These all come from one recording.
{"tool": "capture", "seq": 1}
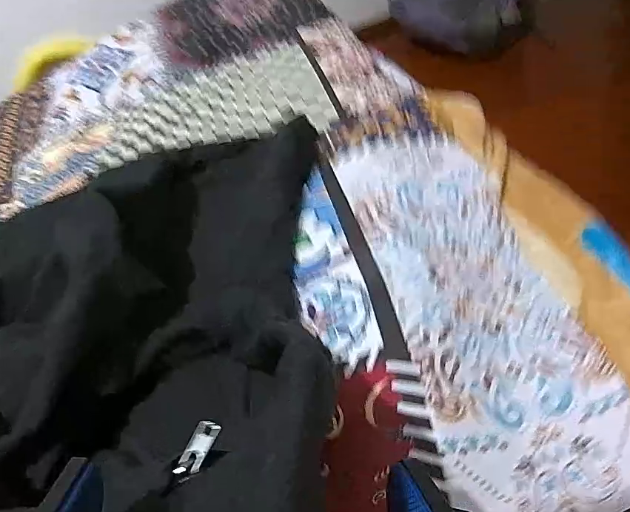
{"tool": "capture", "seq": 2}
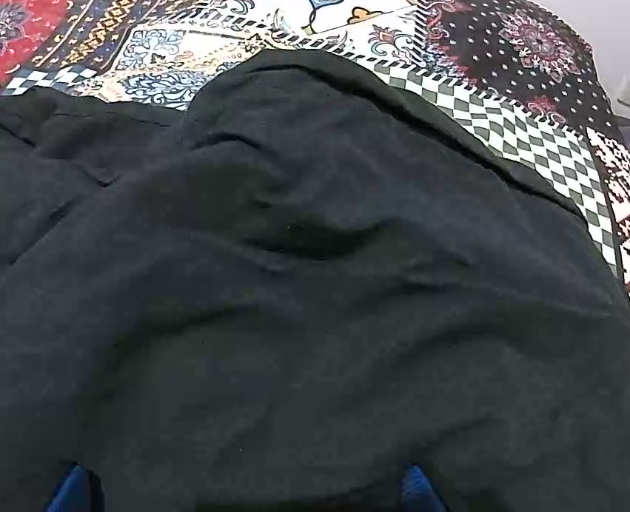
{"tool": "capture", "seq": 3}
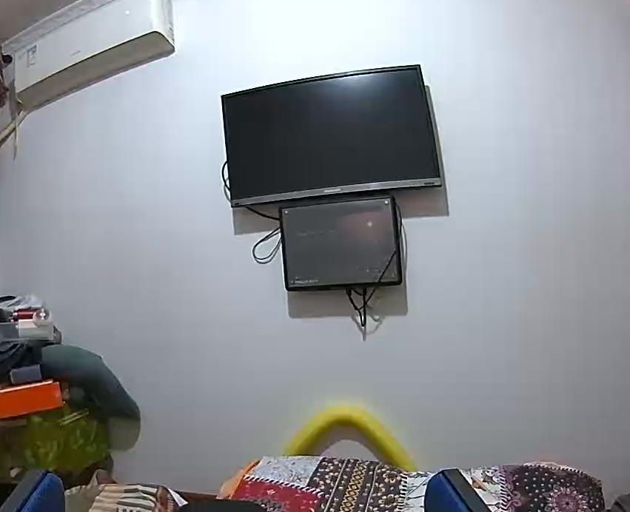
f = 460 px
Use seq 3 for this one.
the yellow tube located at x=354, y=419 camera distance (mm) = 1527
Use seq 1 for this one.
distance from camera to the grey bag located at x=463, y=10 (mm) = 1180
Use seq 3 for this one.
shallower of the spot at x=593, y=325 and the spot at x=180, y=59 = spot at x=593, y=325
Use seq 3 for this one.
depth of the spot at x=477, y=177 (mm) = 1513
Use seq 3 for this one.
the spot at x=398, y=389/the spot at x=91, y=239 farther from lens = spot at x=91, y=239
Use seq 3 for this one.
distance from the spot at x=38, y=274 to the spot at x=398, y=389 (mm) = 1661
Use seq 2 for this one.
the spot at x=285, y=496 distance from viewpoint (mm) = 95
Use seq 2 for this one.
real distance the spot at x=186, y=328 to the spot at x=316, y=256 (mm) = 39
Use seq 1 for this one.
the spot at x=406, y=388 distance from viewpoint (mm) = 180
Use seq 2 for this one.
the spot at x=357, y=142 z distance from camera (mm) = 131
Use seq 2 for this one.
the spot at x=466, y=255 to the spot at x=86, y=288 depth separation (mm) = 26
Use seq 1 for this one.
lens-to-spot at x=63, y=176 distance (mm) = 523
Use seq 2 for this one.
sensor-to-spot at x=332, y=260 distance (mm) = 122
